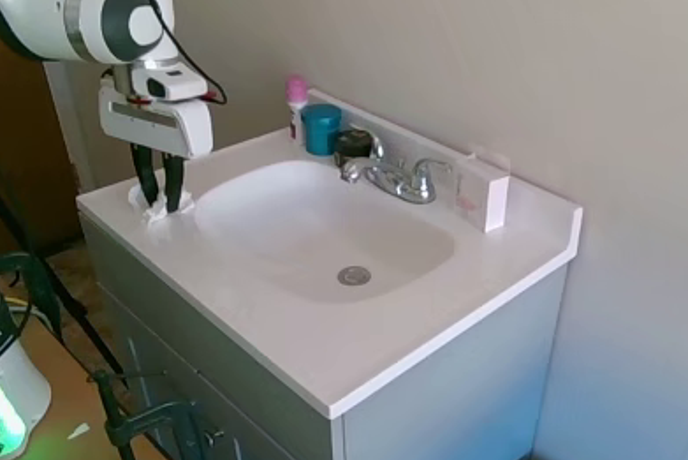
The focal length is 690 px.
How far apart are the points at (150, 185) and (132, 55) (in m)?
0.24
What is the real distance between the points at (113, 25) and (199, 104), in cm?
15.5
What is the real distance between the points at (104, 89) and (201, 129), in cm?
17.7
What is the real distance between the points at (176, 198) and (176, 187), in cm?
1.7
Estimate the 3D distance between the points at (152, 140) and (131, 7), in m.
0.20
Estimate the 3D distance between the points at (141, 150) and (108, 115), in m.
0.07
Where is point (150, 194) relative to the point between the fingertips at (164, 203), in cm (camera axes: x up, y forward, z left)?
1.3, 0.2, 2.2
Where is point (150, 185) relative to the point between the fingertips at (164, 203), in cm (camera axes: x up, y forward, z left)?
2.6, -0.2, 2.0
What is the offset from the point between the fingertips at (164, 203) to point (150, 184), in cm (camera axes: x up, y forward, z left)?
2.9, -0.3, 2.0
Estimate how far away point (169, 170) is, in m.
0.98
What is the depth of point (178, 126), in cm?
92.4
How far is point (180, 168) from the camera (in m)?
0.99
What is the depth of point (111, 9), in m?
0.79
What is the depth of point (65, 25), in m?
0.80
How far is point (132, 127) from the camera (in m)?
0.98
